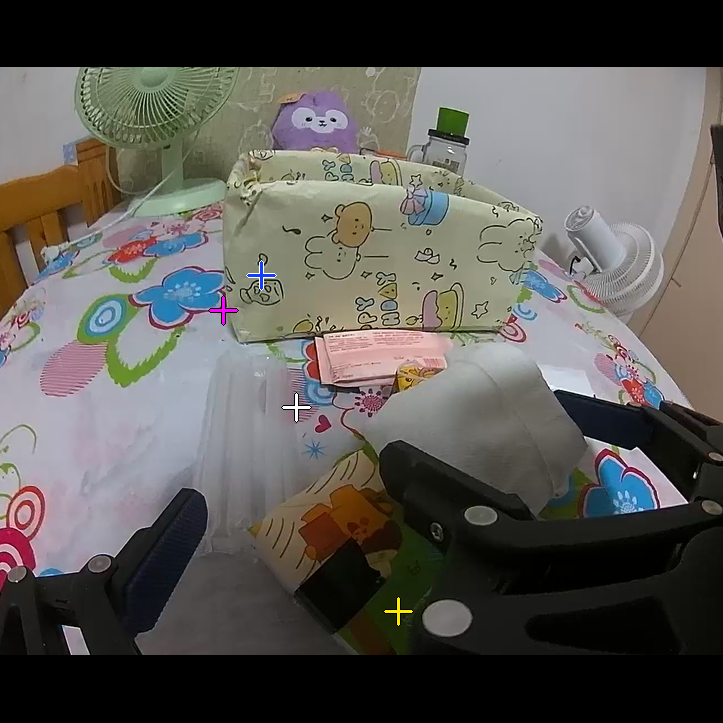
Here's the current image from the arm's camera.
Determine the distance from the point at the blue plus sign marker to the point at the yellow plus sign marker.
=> about 160 millimetres
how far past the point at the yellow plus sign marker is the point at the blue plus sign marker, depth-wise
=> about 89 millimetres
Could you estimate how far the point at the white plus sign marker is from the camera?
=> about 172 millimetres
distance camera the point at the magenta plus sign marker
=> about 229 millimetres
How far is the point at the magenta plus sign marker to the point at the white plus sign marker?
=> about 105 millimetres
